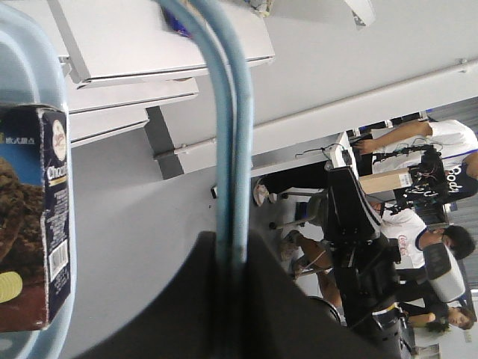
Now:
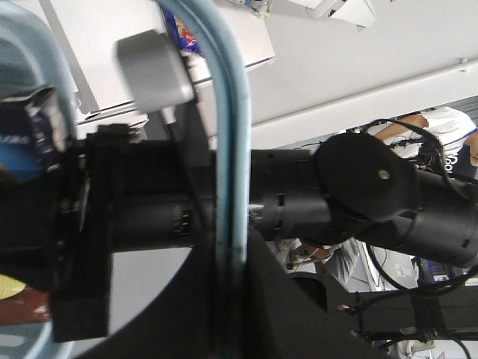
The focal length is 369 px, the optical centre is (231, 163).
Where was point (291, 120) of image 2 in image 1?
[291, 121]
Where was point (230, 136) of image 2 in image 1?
moved
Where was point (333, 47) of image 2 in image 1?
[333, 47]
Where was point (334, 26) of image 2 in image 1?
[334, 25]
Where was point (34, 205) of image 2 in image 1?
moved
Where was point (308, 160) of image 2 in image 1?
moved
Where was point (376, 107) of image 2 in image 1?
[376, 108]
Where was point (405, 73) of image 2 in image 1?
[406, 74]
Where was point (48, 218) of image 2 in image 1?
moved
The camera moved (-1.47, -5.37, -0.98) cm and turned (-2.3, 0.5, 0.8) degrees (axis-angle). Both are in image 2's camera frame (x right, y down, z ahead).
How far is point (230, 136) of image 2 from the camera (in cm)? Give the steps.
Same point in image 1: it moved, so can't triangulate
Estimated depth ~ 10.3 cm
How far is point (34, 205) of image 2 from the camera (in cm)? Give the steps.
Same point in image 1: it moved, so can't triangulate
Estimated depth ~ 16.5 cm
